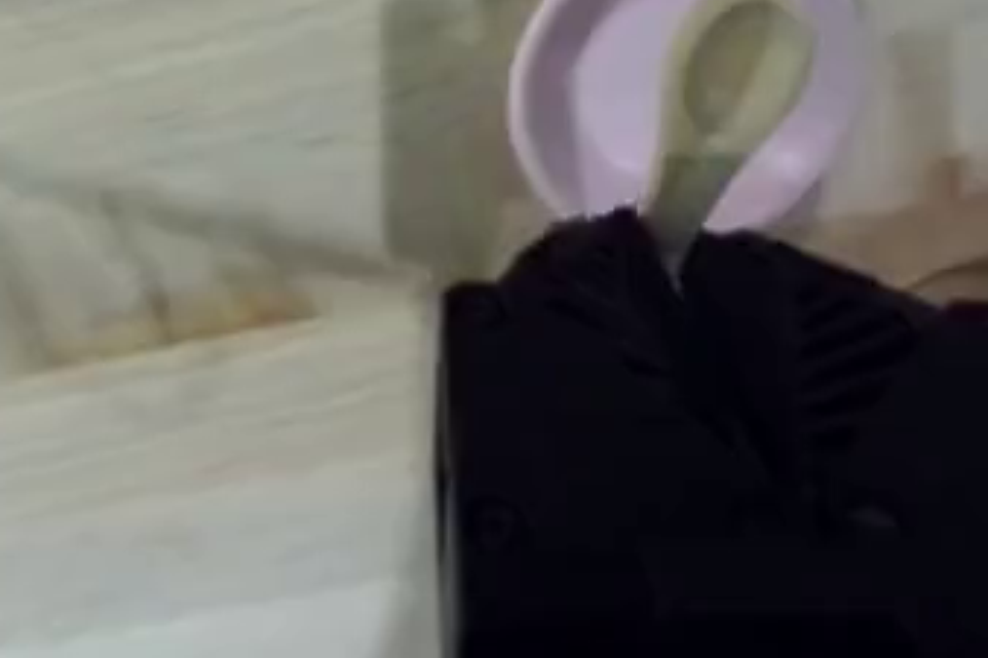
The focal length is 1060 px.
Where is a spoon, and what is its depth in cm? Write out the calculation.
Position in the image: (741, 48)
Opposite edges: (666, 82), (756, 147)
Span in pixels = √((756 - 666)² + (147 - 82)²) = 111 px
Real span ≈ 2.1 cm
Distance = focal length × real span / span in pixels = 1060 × 2.1 / 111 = 20.1 cm
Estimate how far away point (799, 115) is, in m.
0.243
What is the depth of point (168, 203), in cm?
25.3
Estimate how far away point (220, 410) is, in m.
0.279
